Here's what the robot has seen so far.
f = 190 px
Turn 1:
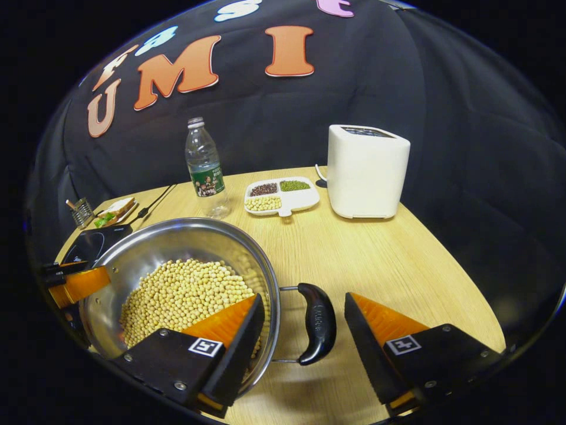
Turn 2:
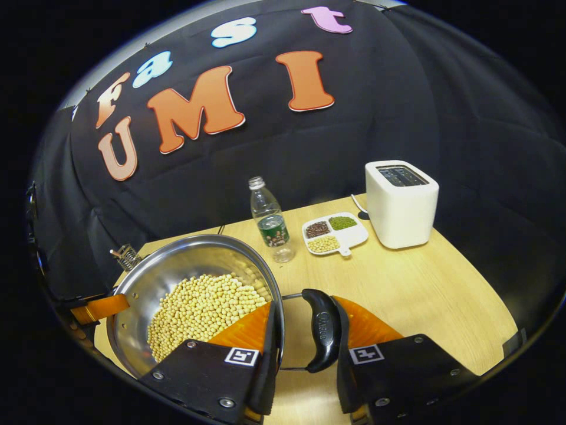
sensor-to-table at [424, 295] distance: 24 centimeters
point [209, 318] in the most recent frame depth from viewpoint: 18 centimeters
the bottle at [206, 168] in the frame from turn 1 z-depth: 31 centimeters
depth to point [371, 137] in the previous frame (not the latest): 24 centimeters
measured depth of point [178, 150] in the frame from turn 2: 61 centimeters
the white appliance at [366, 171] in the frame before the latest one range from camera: 26 centimeters
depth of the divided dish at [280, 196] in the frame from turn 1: 39 centimeters
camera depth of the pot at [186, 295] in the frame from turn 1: 20 centimeters
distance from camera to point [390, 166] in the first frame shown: 25 centimeters
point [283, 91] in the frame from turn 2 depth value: 54 centimeters
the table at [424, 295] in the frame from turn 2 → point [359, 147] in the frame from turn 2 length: 62 centimeters
